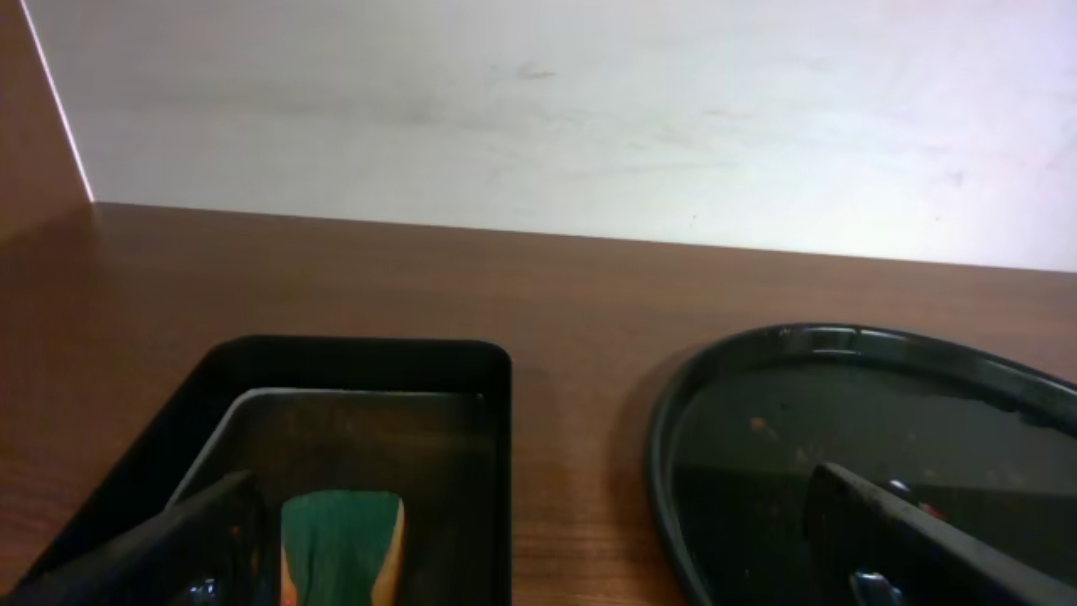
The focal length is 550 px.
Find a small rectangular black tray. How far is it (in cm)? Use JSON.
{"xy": [327, 413], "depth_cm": 34.8}
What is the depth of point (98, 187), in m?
0.630
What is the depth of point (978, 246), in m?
0.607
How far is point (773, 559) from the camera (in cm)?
27.6
